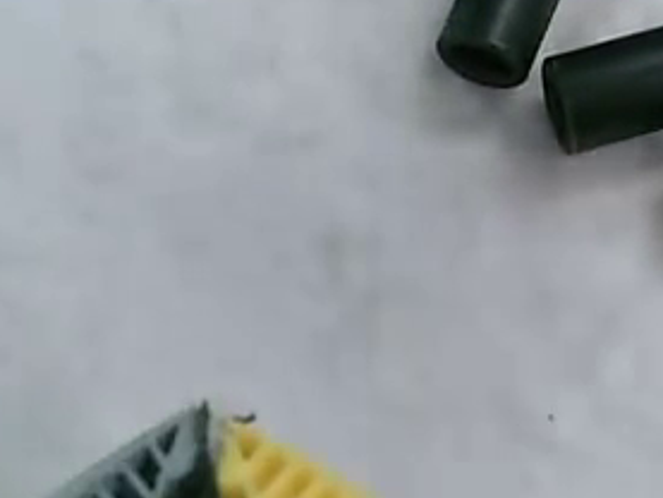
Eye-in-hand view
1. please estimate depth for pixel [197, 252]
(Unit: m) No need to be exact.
Pixel [197, 252] sits about 0.19 m away.
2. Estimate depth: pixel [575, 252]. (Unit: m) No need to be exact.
Its depth is about 0.18 m.
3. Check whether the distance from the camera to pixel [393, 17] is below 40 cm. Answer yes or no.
Yes
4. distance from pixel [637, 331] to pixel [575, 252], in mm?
roughly 16 mm
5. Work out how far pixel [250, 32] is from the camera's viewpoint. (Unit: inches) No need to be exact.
Its depth is about 8 in.
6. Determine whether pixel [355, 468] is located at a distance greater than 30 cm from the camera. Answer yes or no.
No
